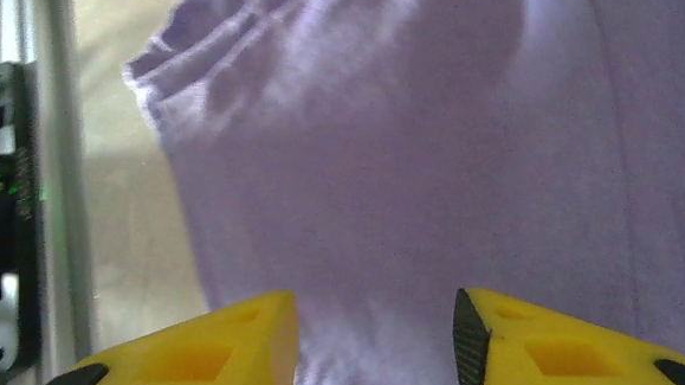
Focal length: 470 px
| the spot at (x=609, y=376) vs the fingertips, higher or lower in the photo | Lower |
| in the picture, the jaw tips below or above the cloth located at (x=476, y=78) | Below |
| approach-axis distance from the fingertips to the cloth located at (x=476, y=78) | 8.2 centimeters |
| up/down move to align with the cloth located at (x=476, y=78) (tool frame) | Up 2.2 centimeters |
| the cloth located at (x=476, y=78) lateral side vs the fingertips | Right |
